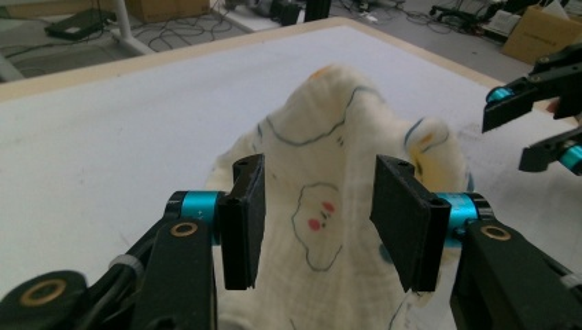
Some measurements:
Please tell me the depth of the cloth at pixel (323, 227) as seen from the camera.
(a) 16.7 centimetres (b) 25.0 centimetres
(a)
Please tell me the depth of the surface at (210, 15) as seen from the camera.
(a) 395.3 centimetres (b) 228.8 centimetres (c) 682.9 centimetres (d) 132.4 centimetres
(b)
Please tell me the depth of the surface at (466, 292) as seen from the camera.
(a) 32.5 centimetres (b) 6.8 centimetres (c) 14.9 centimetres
(b)
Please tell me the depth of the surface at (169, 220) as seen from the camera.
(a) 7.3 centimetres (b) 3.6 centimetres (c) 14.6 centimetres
(a)
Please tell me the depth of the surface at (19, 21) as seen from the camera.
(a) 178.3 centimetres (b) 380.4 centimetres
(a)
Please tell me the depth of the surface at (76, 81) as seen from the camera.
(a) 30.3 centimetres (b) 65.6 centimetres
(a)
